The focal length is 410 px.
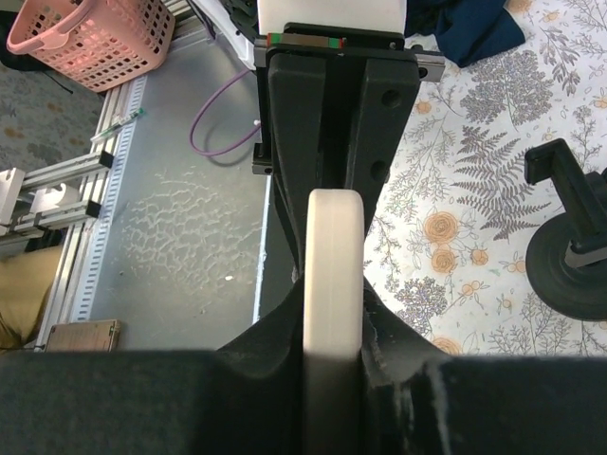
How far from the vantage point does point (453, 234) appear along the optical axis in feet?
1.517

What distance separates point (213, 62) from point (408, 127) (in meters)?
0.441

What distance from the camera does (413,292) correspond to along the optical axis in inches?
18.18

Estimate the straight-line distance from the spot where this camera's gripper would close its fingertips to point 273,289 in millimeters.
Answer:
410

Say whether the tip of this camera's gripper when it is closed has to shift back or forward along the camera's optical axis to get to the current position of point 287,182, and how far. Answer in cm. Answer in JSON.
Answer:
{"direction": "forward", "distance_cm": 3.3}

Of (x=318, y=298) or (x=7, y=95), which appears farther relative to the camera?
(x=7, y=95)

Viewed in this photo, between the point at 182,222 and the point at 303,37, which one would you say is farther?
the point at 182,222

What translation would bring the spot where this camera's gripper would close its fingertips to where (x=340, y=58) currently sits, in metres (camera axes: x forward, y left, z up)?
(0.011, -0.003, 0.086)

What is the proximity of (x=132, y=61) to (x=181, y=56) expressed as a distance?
98 millimetres

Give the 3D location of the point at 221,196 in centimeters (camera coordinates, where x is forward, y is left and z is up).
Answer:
(66.1, 12.8, 4.8)

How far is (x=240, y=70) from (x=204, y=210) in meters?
0.273

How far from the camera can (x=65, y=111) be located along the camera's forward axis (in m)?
2.191

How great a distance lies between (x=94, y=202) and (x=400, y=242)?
0.592 metres

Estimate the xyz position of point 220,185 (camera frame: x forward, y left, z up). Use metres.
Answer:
(0.671, 0.131, 0.067)

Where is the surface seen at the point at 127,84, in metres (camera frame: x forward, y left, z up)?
(0.919, 0.379, 0.309)

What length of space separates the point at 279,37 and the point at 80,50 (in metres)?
0.834

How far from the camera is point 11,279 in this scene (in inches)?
35.75

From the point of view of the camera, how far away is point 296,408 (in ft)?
0.254

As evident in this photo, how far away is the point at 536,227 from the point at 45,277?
88.9cm

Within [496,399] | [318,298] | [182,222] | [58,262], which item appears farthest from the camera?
[58,262]

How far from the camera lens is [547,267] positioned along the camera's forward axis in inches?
15.23

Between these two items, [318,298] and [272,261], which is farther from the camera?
[272,261]

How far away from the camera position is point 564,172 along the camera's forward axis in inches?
9.12

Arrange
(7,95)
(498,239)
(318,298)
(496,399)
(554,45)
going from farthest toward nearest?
(7,95)
(554,45)
(498,239)
(318,298)
(496,399)

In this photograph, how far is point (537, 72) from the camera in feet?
1.575

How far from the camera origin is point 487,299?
421mm

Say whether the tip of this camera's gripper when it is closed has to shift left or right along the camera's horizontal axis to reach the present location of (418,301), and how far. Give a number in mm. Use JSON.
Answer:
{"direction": "right", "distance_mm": 120}
